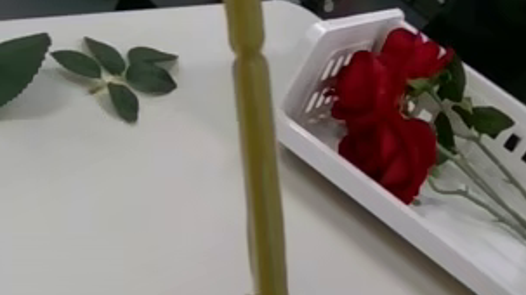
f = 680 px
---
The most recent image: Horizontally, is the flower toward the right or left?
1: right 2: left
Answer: 1: right
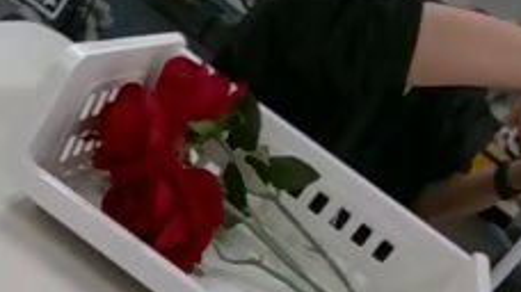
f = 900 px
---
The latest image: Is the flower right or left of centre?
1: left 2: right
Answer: 1: left
